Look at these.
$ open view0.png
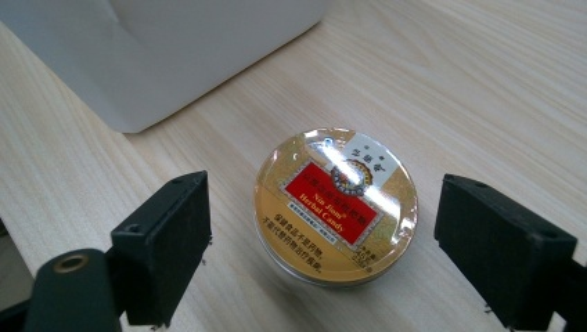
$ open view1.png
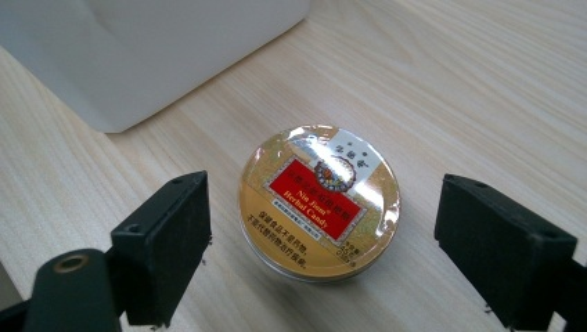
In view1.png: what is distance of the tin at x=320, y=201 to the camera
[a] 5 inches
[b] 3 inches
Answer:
[a] 5 inches
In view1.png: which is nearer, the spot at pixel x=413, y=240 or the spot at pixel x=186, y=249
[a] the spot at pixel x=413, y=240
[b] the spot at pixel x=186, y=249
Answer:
[b] the spot at pixel x=186, y=249
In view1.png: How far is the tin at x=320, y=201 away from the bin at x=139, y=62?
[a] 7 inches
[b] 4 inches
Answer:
[b] 4 inches
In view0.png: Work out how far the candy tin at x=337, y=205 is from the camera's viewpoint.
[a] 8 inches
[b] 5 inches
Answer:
[b] 5 inches
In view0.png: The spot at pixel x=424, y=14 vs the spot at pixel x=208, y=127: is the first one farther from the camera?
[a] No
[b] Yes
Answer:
[b] Yes
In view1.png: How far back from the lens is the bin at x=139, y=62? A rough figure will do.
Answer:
5 inches
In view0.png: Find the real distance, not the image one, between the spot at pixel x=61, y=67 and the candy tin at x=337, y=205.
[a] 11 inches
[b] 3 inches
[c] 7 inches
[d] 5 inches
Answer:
[d] 5 inches
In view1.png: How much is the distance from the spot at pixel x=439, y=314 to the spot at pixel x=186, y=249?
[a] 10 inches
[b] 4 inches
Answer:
[b] 4 inches
